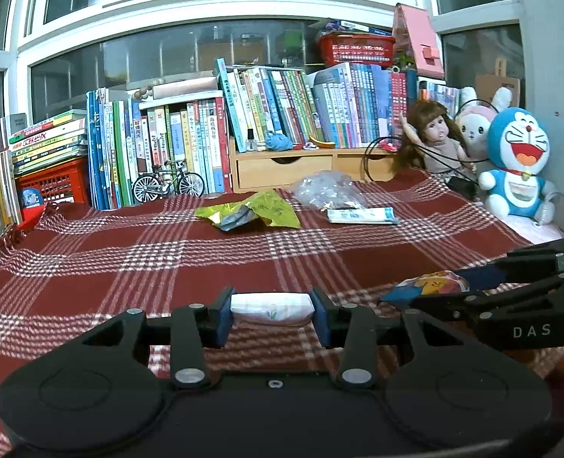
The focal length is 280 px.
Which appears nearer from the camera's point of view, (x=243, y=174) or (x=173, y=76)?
(x=243, y=174)

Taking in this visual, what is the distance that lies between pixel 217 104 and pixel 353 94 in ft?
1.139

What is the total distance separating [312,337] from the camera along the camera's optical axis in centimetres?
23.3

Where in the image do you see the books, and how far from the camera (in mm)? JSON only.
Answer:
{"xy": [262, 103], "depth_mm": 667}

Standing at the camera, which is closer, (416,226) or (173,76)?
(416,226)

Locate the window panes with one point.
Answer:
(170, 57)

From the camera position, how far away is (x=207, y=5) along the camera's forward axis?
63.0 centimetres

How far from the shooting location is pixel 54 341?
199 millimetres

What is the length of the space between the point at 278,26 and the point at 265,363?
0.951m

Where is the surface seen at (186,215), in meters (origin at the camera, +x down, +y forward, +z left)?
(-0.025, 0.511, 0.179)

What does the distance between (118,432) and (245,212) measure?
0.351 meters

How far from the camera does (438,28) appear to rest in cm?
69.1

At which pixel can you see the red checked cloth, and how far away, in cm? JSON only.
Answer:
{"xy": [163, 259], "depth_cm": 35.8}

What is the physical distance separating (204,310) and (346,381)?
62 mm

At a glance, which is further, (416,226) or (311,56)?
(311,56)

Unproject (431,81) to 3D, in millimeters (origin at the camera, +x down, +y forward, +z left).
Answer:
(-421, 655, -432)

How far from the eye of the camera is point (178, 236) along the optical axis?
1.378 ft

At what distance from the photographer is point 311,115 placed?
2.309 feet

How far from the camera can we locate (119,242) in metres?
0.405

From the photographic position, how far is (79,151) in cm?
51.9
